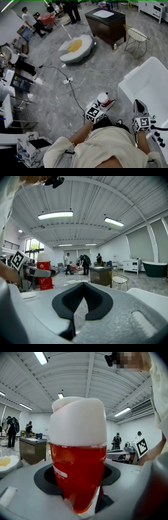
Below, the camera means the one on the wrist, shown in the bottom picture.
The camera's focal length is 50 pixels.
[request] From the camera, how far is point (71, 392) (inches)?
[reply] 63.8
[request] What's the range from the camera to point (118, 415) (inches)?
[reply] 120.4
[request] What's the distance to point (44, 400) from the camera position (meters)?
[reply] 1.939
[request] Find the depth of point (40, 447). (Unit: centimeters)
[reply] 96.1
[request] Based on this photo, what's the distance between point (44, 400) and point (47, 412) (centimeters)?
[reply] 157.7
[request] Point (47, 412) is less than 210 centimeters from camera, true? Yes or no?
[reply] No
